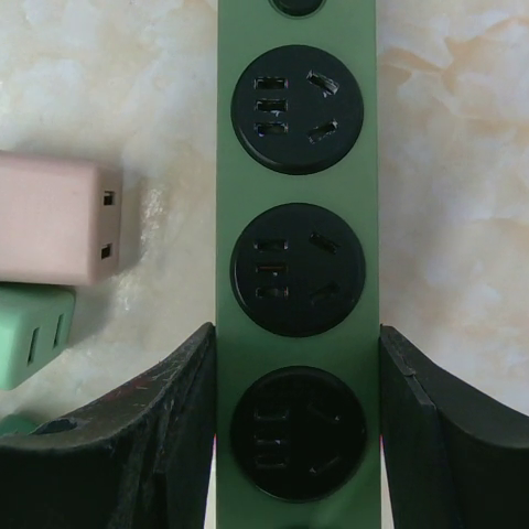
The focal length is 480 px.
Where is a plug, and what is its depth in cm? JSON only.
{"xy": [33, 206], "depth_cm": 14.5}
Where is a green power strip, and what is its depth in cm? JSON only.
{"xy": [295, 85], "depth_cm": 13.1}
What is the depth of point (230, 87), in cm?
13.6
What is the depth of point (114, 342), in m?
0.181
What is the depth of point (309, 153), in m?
0.130
